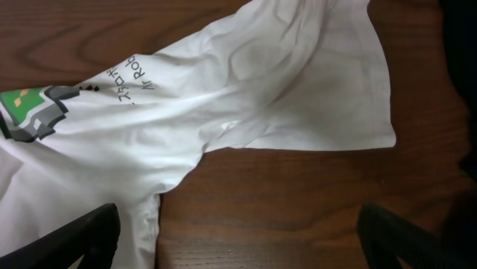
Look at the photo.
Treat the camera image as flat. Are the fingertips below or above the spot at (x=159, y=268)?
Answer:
above
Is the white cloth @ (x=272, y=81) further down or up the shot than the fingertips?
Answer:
up
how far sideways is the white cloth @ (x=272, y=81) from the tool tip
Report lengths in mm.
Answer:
right by 41mm
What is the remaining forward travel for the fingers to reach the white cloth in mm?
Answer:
211mm
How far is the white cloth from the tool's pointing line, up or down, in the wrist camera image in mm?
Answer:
up by 8mm
